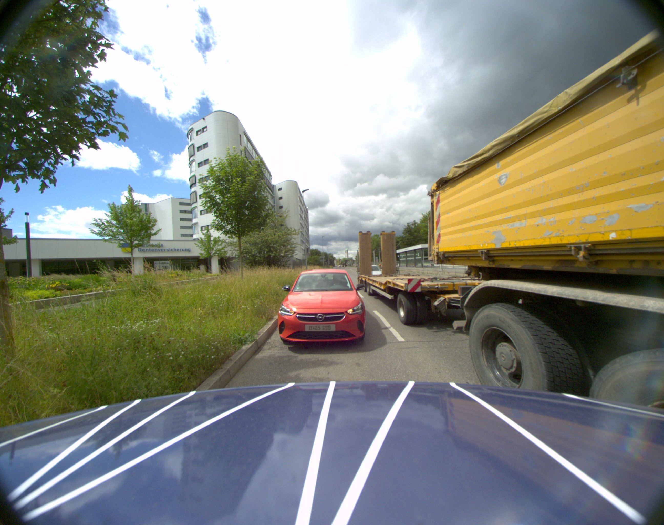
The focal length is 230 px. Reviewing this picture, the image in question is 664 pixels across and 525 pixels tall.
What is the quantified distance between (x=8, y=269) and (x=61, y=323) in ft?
191

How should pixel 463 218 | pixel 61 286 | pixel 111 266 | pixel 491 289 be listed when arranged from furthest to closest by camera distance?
pixel 111 266 → pixel 61 286 → pixel 491 289 → pixel 463 218

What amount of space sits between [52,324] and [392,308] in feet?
29.2

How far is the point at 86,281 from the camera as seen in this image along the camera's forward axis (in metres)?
16.1

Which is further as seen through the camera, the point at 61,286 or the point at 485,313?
the point at 61,286

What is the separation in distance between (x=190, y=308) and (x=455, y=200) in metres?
6.32

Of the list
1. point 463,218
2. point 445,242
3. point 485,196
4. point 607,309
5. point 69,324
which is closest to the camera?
point 607,309

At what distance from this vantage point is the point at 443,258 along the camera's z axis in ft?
10.6

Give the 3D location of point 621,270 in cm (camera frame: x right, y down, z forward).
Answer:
(155, 3, 125)

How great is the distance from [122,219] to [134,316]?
14.8 metres

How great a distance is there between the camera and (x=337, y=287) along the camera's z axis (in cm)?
614

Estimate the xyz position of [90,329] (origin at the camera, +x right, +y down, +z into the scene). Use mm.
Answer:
(-4665, 1233, 4487)

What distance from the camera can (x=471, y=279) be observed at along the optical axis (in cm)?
277

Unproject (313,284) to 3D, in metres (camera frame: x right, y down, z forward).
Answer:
(-0.53, 0.52, 6.38)

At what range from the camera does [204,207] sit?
10.9 m

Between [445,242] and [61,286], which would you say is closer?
[445,242]

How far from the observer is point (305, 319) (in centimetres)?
404

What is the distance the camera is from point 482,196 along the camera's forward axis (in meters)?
2.35

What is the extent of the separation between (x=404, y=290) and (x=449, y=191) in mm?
2492

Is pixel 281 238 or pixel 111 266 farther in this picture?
pixel 111 266

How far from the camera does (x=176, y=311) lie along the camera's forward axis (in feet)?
18.8

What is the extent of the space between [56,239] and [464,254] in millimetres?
44239

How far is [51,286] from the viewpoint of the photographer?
11.6 m
